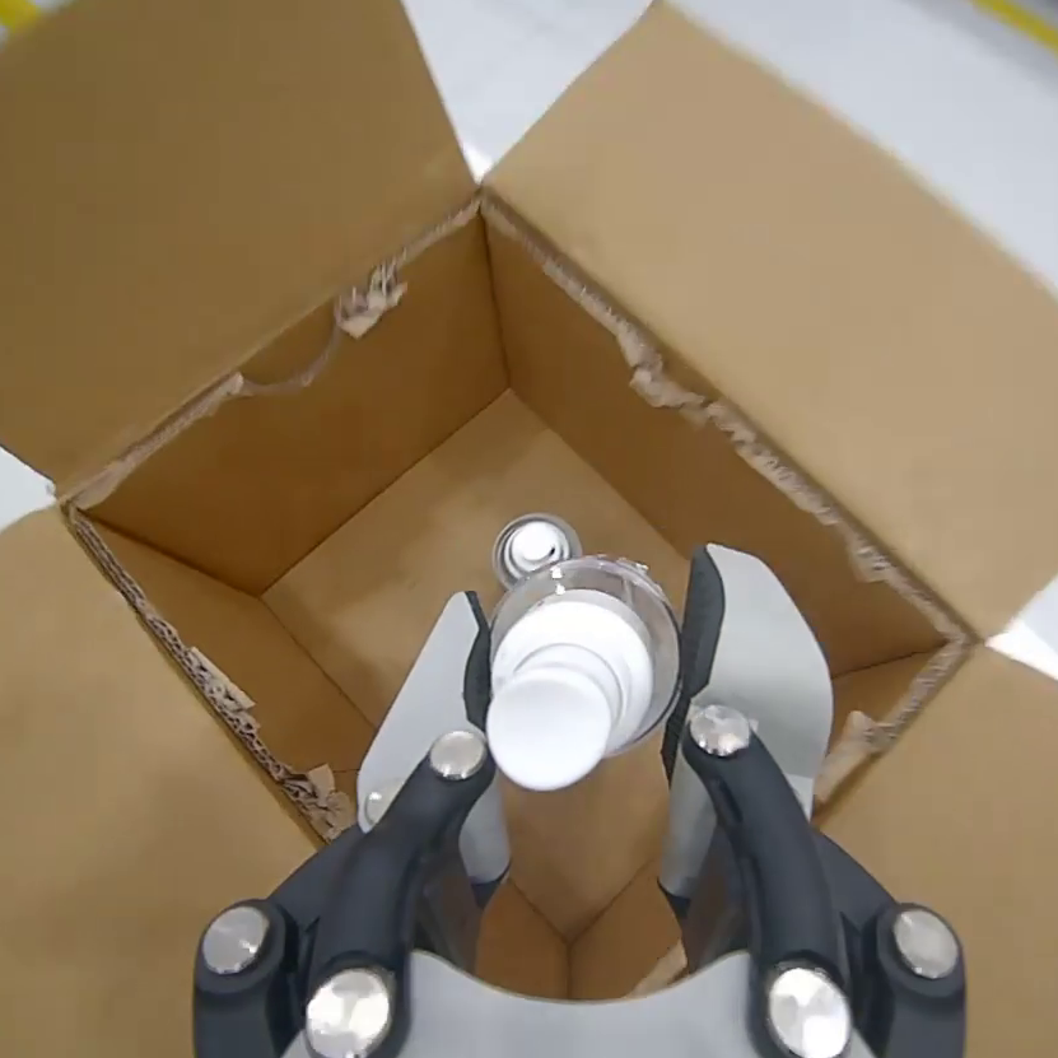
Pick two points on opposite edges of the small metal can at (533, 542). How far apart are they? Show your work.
Actual span ≈ 4.1 cm
Opposite edges: (493, 562), (571, 525)
Span in pixels = sqrt((571 - 493)^2 + (562 - 525)^2) = 86 px
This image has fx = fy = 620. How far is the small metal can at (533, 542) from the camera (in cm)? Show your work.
Depth = focal length * actual span / span in pixels = 620 * 4.1 / 86 = 29.6 cm
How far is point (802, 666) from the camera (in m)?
0.10
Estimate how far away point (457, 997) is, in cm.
6.3
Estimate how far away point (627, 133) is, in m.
0.27
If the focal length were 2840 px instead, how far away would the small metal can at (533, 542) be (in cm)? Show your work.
Depth = focal length * actual span / span in pixels = 2840 * 4.1 / 86 = 135.4 cm
